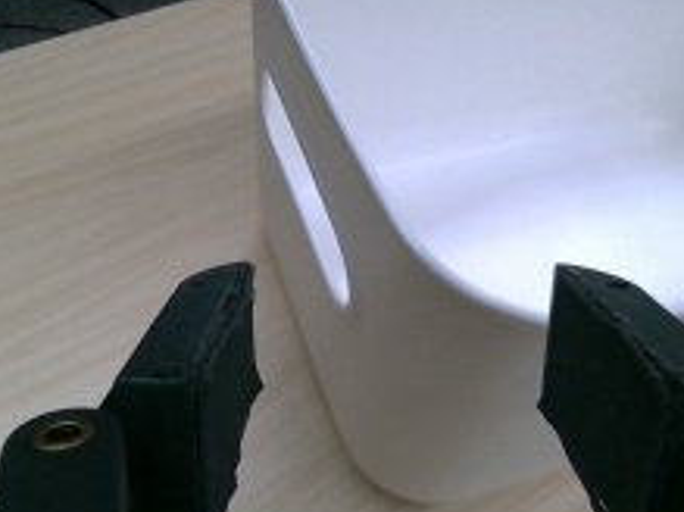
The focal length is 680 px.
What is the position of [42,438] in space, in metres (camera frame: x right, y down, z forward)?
(-0.030, 0.019, 0.068)

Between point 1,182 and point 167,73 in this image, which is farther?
point 167,73

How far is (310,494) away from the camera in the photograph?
9.56 inches

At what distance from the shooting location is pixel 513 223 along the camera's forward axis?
0.319 meters

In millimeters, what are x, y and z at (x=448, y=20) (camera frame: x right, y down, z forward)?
(46, -102, 296)

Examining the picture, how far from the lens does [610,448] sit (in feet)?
0.271

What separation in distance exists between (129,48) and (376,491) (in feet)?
0.890

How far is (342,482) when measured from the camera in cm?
24.7

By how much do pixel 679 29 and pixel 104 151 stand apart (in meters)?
0.290

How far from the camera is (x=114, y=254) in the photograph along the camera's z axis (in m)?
0.295

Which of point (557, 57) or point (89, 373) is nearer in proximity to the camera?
point (89, 373)

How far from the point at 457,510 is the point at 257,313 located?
111mm

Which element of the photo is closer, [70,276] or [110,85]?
[70,276]

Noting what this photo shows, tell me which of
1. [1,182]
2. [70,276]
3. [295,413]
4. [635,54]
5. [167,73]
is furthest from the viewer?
[167,73]

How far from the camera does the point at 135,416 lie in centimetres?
7.3

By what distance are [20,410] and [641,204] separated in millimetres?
294

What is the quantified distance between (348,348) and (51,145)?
8.20 inches

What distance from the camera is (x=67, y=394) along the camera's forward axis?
256 millimetres

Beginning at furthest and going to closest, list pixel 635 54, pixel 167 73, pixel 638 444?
pixel 167 73 → pixel 635 54 → pixel 638 444

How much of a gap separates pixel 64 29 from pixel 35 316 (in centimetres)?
122.2

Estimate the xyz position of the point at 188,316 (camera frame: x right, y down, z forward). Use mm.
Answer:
(-20, 8, 87)

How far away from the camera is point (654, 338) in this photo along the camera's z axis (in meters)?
0.079

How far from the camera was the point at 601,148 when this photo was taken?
0.354 metres
